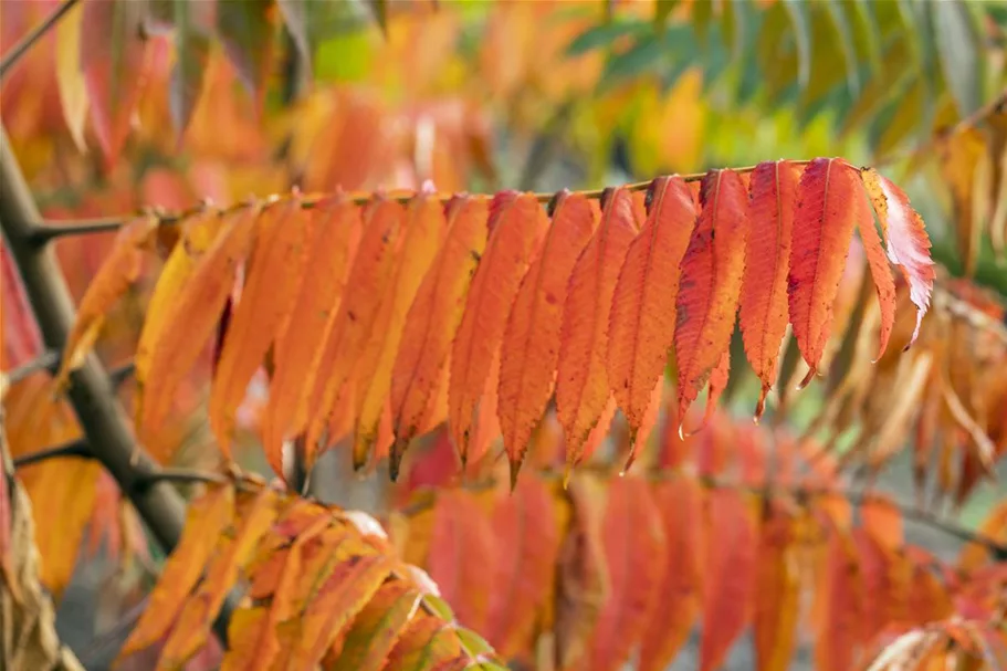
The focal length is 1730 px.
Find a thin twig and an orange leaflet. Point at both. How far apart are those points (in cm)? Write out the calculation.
Thin twig: pixel (306, 203), depth ≈ 61.9 cm
Orange leaflet: pixel (539, 324), depth ≈ 55.7 cm
Offset in the image plane ≈ 9.3 cm
Depth offset = 61.9 - 55.7 = 6.2 cm
Distance = √(offset in the image plane² + depth offset²) = √(9.3² + 6.2²) = 11.2 cm
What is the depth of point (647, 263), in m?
0.539
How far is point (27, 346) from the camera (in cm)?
74.9
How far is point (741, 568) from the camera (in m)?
0.784
